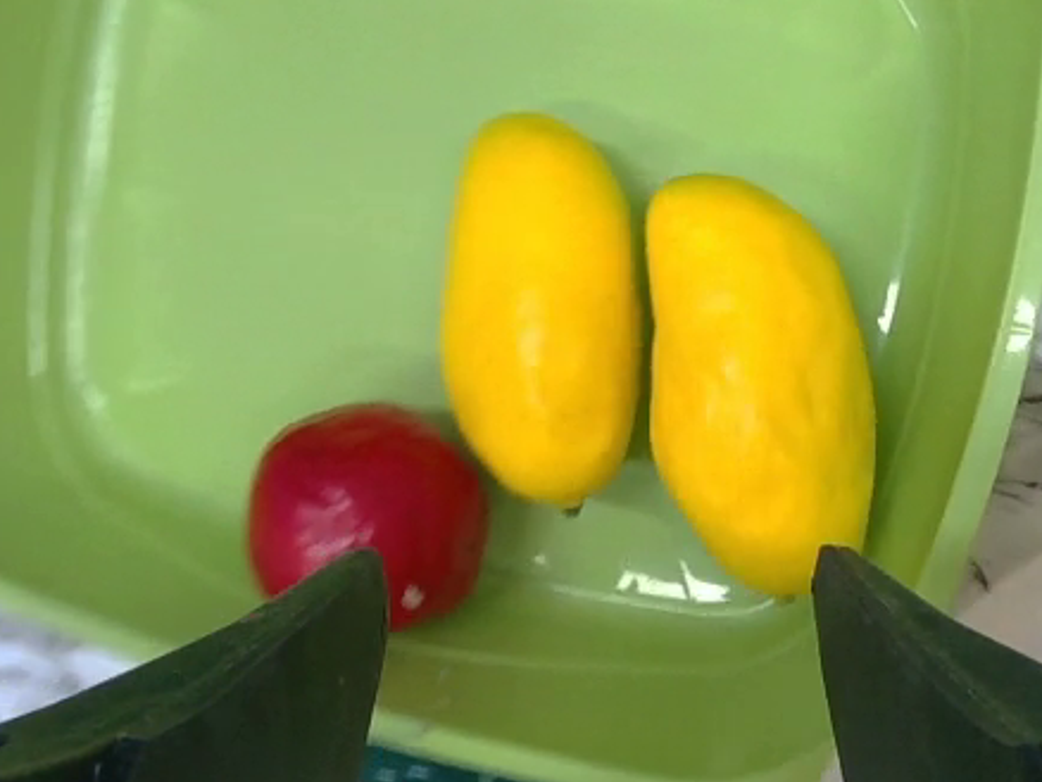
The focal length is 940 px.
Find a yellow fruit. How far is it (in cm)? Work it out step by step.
Position in the image: (543, 307)
Edge pixels: (541, 117), (541, 500)
Span in pixels = 500 - 117 = 383 px
Physical span: about 11.3 cm
Depth = focal length * physical span / span in pixels = 940 * 11.3 / 383 = 27.7 cm
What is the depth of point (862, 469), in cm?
26.0
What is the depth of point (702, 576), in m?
0.313
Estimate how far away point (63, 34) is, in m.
0.339
